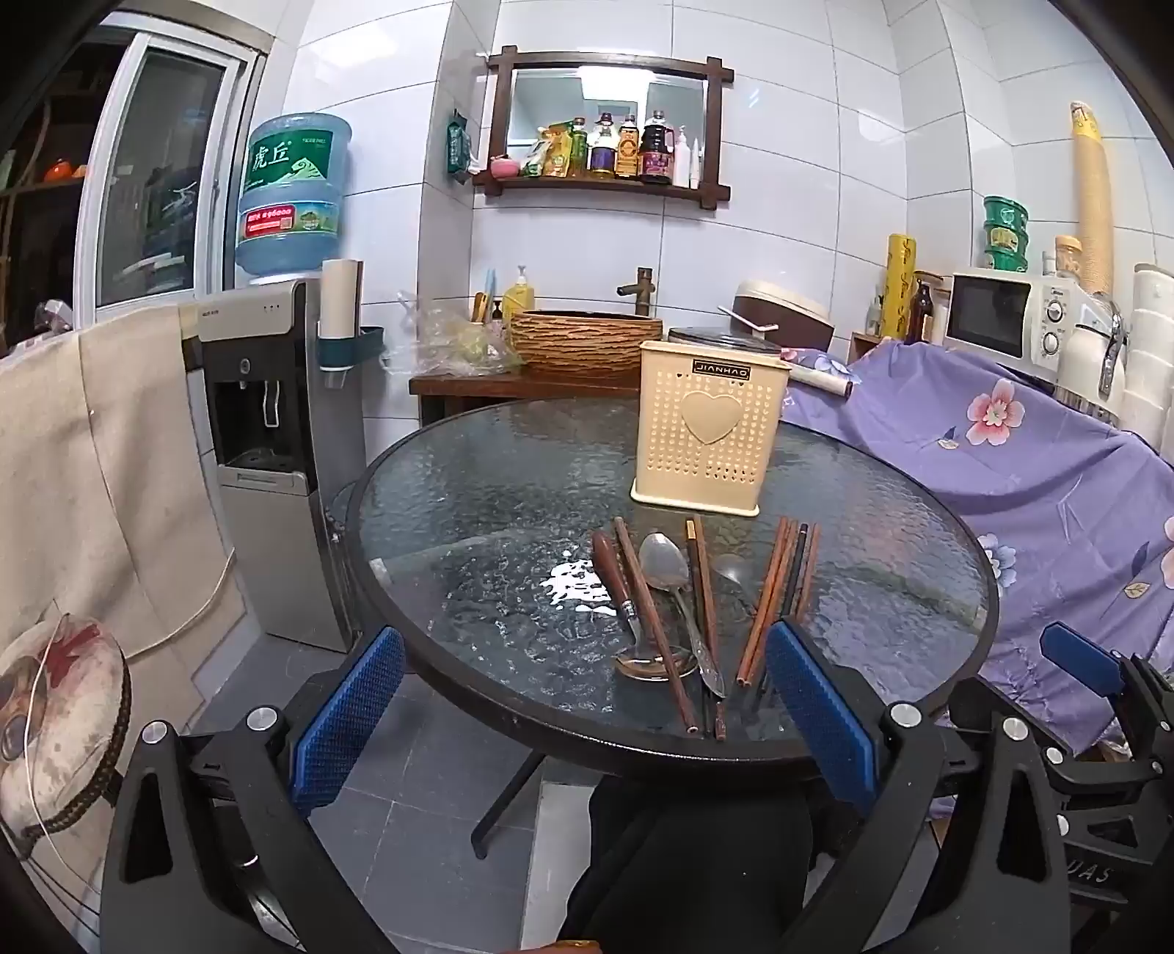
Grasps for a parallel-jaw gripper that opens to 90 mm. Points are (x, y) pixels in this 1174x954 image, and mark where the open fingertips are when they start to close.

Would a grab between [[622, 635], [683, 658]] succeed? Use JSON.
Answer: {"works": true}

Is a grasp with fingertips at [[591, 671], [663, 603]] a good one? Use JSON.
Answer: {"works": true}

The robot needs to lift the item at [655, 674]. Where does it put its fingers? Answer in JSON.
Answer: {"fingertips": [[626, 636], [672, 635]]}

